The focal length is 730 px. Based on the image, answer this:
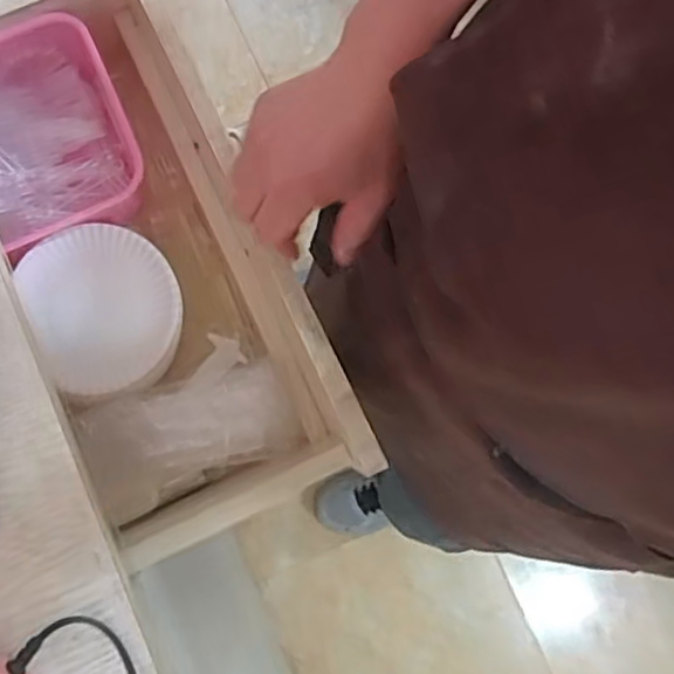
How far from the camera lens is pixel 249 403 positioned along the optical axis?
529 mm

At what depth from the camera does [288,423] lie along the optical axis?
0.545 m

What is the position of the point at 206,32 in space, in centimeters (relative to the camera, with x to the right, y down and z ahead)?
(-27.4, -63.5, 140.4)

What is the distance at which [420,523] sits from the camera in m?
0.858

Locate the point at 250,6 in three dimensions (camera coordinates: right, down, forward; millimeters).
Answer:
(-183, -694, 1420)

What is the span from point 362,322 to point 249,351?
0.150 metres

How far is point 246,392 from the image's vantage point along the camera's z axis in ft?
1.741

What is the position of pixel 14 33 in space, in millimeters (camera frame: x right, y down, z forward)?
(-256, -240, 514)

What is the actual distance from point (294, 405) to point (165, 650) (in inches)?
37.72

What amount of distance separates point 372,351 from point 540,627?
3.743ft

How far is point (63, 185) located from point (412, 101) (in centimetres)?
36.7

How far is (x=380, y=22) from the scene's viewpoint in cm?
37.4

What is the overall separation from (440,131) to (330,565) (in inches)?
47.54

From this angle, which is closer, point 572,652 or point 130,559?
point 130,559

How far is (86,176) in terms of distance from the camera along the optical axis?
1.912 ft

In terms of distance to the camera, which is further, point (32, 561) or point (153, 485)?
point (153, 485)

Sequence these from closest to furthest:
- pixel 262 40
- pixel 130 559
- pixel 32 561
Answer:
pixel 32 561
pixel 130 559
pixel 262 40

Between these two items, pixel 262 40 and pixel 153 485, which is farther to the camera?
pixel 262 40

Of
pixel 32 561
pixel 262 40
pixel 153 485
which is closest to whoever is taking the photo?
pixel 32 561

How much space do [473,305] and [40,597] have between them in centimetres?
32.0

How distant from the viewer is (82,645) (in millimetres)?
443

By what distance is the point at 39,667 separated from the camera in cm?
43.4

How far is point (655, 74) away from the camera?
22.8cm
